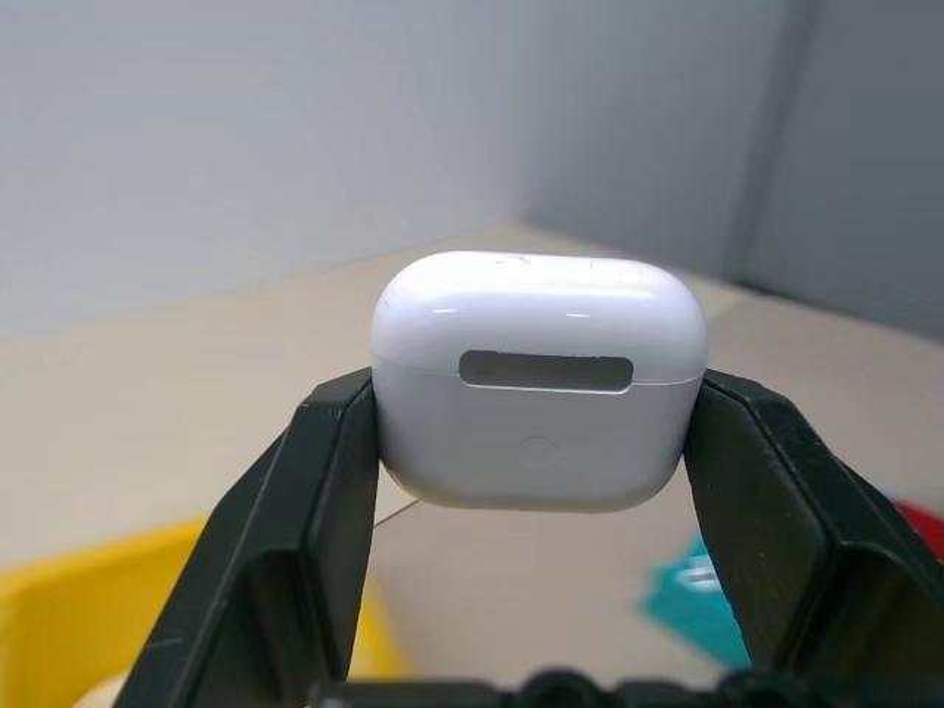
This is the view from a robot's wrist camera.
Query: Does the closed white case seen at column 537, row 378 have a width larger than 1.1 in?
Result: yes
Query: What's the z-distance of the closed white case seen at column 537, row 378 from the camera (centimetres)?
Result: 8.3
